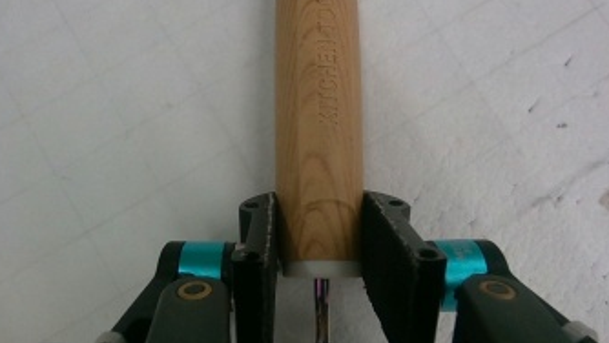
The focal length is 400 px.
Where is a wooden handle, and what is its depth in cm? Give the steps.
Location: (318, 26)
Opposite edges: (278, 135), (361, 135)
Size in the image = 361 - 278 = 83 px
Real size: about 2.0 cm
Depth = focal length * real size / size in the image = 400 * 2.0 / 83 = 9.6 cm
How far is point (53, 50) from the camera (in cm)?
12.0
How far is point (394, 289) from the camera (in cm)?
7.6
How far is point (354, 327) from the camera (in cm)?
10.8
